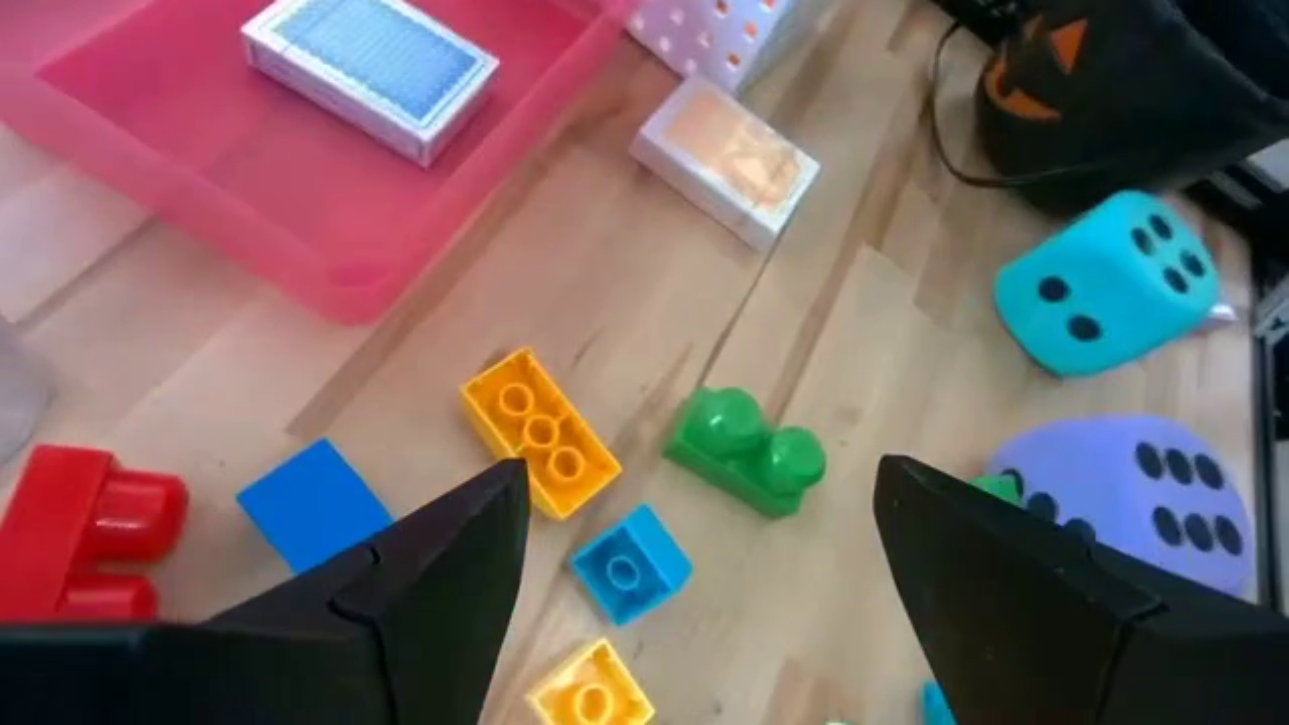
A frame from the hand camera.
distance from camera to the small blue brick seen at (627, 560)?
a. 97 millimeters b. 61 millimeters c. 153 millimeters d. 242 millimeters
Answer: d
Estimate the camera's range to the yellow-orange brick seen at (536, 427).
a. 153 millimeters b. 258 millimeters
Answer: b
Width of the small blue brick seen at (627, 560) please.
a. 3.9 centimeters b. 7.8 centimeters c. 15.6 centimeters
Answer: a
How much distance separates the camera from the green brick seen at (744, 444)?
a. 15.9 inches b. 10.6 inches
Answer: b
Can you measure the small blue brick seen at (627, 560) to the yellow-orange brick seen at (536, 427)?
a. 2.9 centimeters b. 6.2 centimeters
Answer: b
